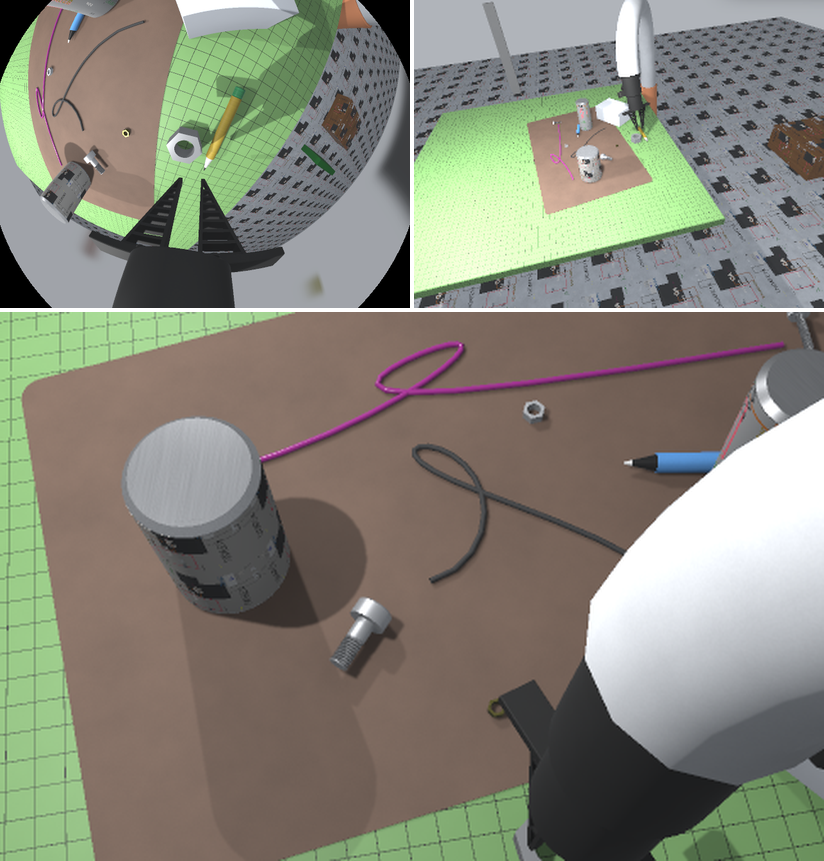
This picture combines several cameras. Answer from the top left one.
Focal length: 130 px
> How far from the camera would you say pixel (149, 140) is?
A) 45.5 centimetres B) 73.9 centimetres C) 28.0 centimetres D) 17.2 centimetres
D)
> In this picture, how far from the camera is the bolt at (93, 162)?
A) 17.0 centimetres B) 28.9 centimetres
A)
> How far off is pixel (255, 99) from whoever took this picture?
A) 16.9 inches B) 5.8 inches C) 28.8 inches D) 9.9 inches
B)
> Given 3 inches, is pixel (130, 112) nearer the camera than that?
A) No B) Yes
A)
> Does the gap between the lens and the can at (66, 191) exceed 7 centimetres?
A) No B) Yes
B)
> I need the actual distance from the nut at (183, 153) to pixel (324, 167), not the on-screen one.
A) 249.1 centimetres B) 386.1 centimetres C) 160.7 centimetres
C)
